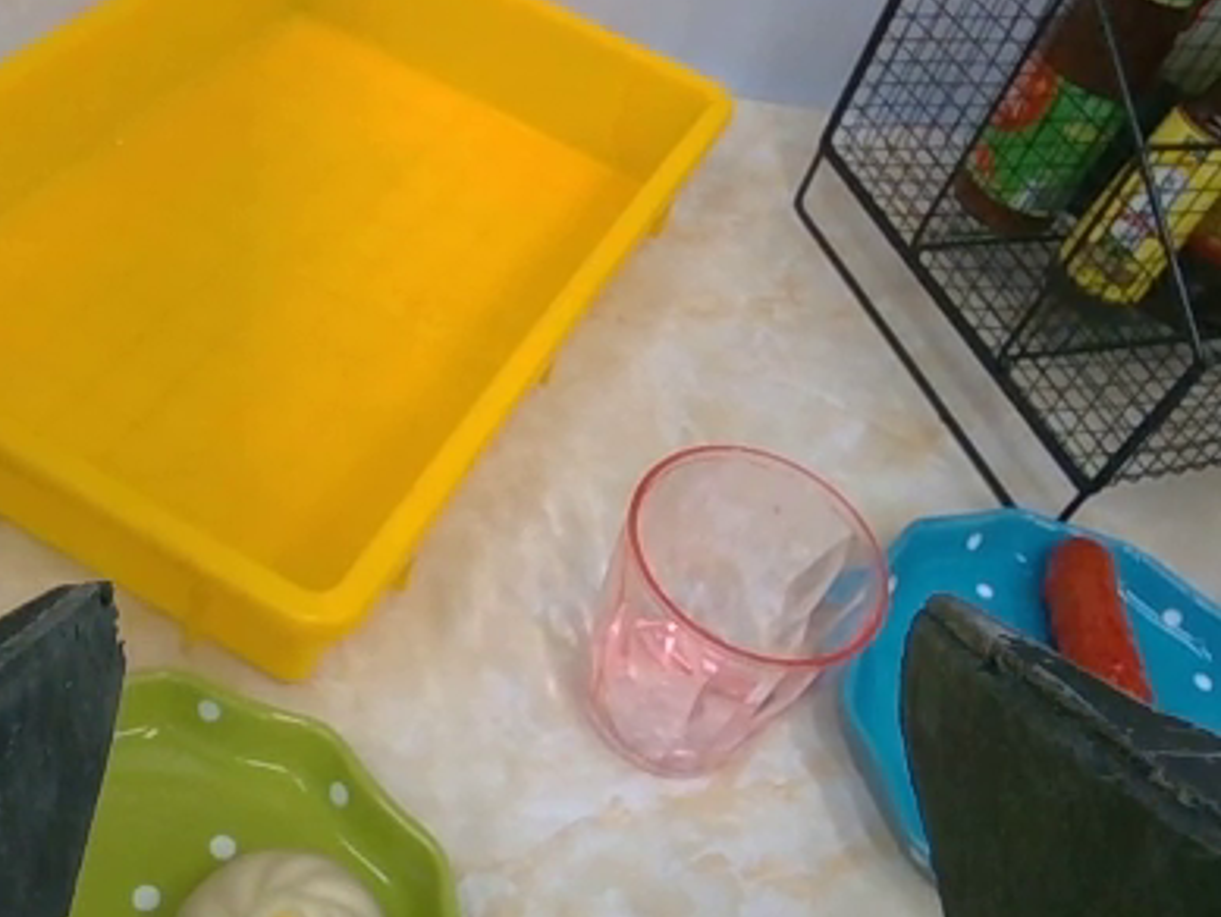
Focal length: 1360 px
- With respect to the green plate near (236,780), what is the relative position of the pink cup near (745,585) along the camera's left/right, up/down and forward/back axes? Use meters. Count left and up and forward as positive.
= (-0.163, 0.054, 0.053)
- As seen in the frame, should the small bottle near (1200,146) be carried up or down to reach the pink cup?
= down
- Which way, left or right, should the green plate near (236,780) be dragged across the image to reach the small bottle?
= right
